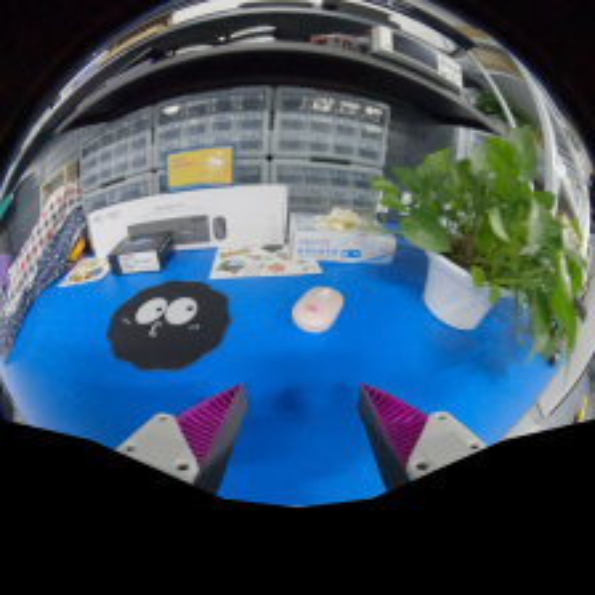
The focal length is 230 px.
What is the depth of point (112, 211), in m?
0.400
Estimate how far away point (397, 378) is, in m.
0.252
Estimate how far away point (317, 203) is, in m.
0.546
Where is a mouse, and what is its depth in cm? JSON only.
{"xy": [317, 312], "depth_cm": 30.1}
